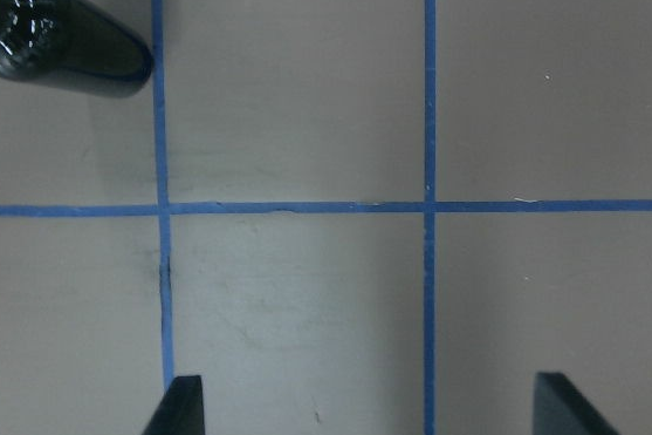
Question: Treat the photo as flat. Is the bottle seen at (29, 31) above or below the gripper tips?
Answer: Above

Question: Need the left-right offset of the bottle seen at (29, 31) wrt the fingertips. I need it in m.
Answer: 0.183 m left

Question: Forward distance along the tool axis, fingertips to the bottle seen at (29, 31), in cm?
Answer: Approx. 16.8 cm

